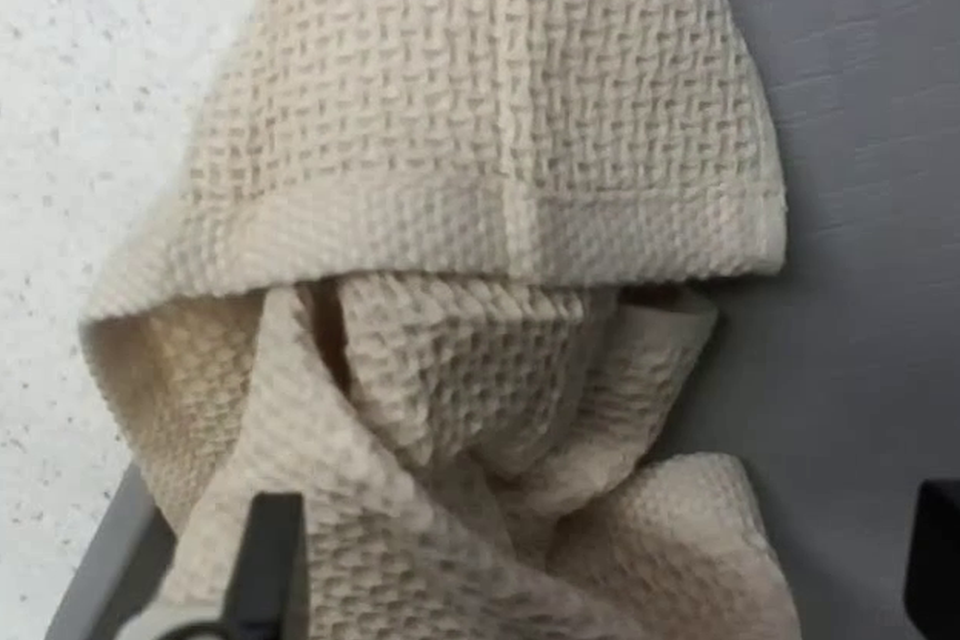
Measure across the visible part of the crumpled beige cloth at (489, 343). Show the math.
True size ~ 13.5 cm
Edge pixels: (86, 359), (711, 335)
Size in the image = sqrt((711 - 86)**2 + (359 - 335)**2) = 625 px
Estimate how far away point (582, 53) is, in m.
0.207
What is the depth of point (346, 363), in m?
0.202
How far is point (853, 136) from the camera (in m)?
0.234
